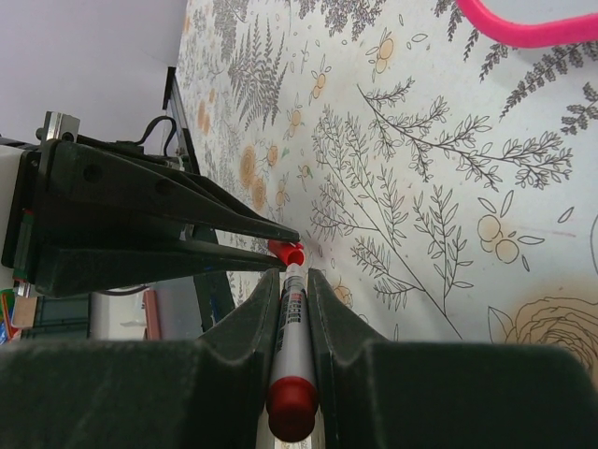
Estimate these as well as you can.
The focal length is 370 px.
**Question:** Find how much deeper the surface at (x=255, y=41) is than the surface at (x=571, y=152) in this image.
**Answer:** About 22.9 cm.

**Question:** Measure how far the surface at (x=571, y=152) and the surface at (x=520, y=81) are from each other.
**Answer:** Approximately 3.1 cm.

**Question:** What's the depth to the surface at (x=106, y=325)?
**Answer:** I'd estimate 245.2 cm.

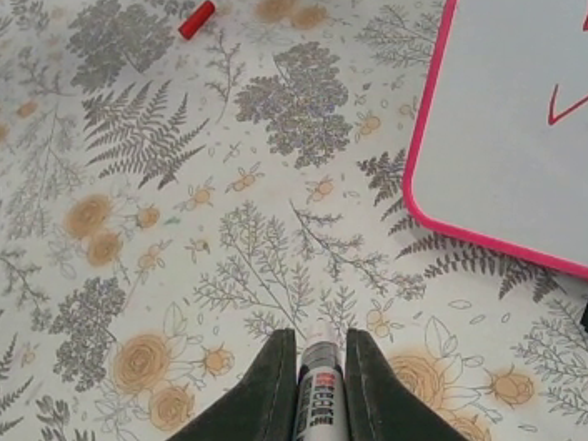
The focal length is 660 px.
**Question:** Find how much deeper the surface at (x=318, y=315) is than the surface at (x=522, y=152) in this image.
**Answer:** About 5.3 cm.

**Question:** Measure how far the surface at (x=522, y=152) and the surface at (x=318, y=315) are from each other.
**Answer:** Approximately 14.8 cm.

**Question:** What's the depth to the surface at (x=249, y=272)?
**Answer:** I'd estimate 42.5 cm.

